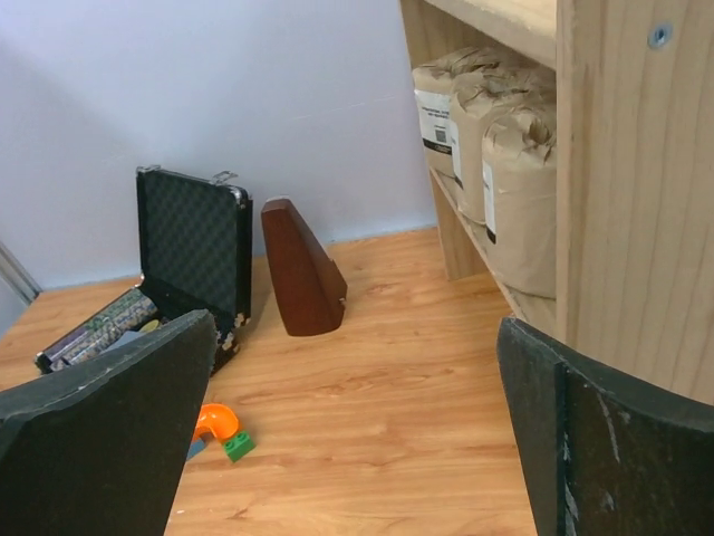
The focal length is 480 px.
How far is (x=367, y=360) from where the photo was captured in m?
0.66

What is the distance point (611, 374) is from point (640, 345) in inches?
9.17

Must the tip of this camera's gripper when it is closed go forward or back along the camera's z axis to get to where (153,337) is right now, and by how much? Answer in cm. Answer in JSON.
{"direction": "back", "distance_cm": 3.2}

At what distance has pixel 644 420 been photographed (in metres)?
0.07

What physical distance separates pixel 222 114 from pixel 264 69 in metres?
0.11

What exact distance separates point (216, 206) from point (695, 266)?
605 millimetres

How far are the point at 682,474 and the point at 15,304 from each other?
1251 millimetres

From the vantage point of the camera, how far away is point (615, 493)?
7.4 cm

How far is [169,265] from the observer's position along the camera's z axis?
84.2 centimetres

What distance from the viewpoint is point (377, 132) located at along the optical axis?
80.3cm

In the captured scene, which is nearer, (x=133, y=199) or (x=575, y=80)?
(x=575, y=80)

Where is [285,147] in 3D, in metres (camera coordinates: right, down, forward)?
(-0.124, -0.208, 0.832)

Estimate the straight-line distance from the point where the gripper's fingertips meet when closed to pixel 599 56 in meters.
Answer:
0.14

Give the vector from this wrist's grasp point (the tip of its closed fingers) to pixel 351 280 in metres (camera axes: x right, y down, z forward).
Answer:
(-0.007, 0.004, 0.657)

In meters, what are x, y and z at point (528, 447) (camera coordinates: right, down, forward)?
(0.042, 0.044, 0.116)

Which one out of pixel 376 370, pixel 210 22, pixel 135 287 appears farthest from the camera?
pixel 135 287

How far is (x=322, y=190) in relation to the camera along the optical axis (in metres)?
0.88

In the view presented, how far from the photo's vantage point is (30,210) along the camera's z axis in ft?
3.11

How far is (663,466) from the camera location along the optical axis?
0.199 feet

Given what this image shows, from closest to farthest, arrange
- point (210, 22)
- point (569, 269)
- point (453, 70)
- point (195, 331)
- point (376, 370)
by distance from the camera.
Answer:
point (195, 331) < point (569, 269) < point (453, 70) < point (376, 370) < point (210, 22)

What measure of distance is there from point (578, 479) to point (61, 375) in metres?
0.10

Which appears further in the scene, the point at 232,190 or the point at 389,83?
the point at 389,83

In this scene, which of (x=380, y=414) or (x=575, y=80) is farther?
(x=380, y=414)

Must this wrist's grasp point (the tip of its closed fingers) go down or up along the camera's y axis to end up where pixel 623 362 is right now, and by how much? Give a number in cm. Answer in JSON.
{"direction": "down", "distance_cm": 4.2}

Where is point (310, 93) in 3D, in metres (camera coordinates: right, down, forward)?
(-0.074, -0.282, 0.773)

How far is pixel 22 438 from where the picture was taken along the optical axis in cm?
7.1

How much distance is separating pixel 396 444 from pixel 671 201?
0.41 meters
